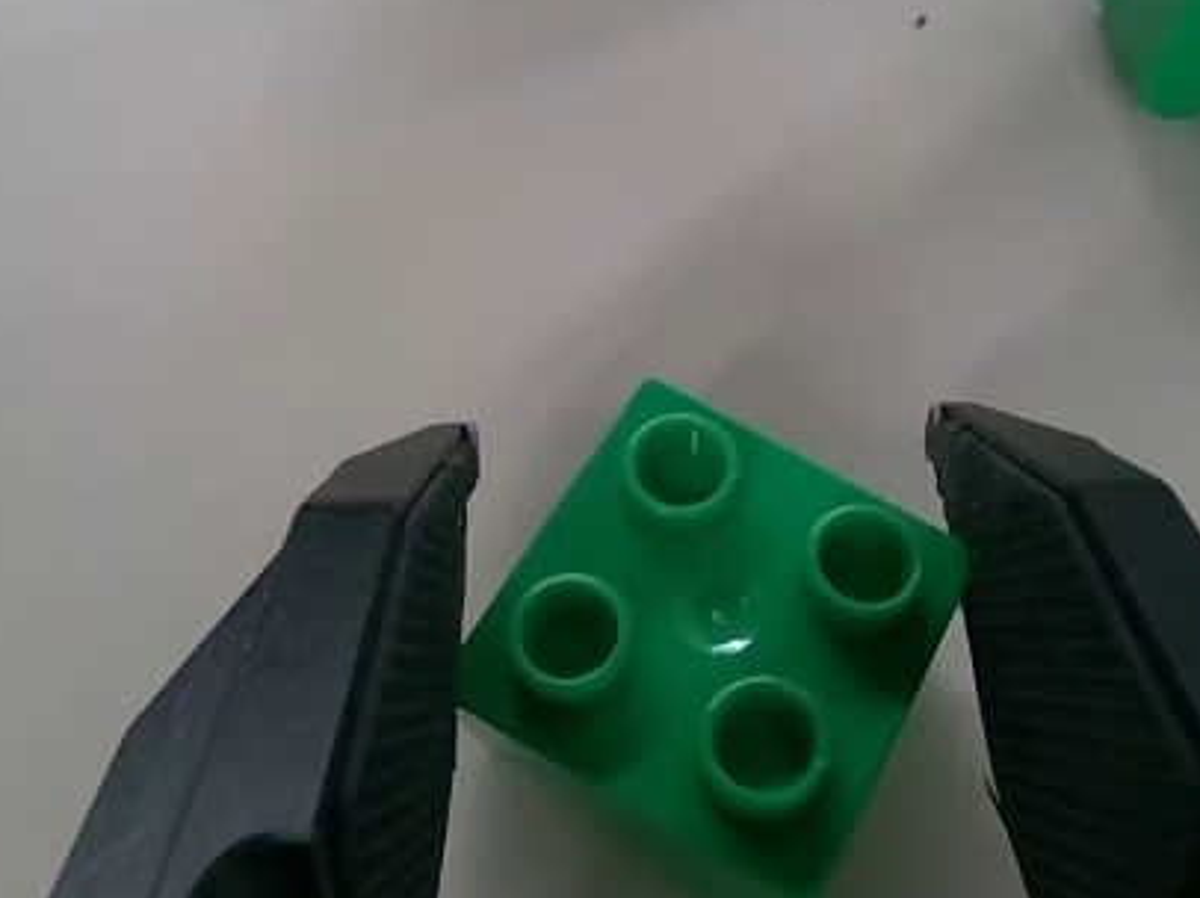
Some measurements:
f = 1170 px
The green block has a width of 32 millimeters.
